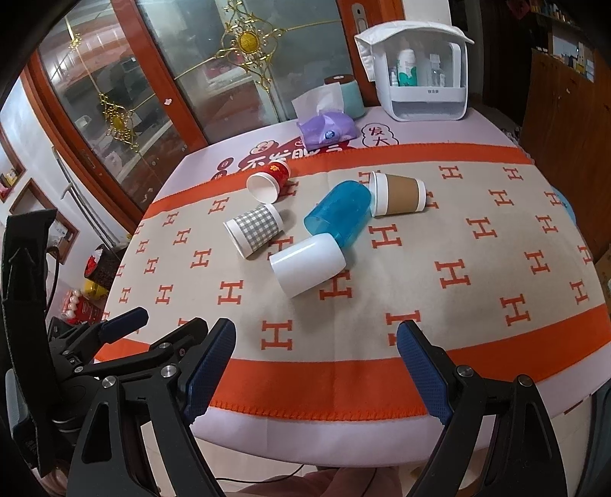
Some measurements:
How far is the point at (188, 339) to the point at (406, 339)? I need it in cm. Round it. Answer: That's roughly 13 cm.
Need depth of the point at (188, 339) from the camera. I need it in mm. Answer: The depth is 133 mm.
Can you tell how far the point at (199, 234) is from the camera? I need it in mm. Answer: About 488 mm from the camera.
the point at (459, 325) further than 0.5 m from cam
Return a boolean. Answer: false
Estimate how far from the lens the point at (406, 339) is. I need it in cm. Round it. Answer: Its depth is about 10 cm.
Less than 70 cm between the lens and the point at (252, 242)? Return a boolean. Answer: true
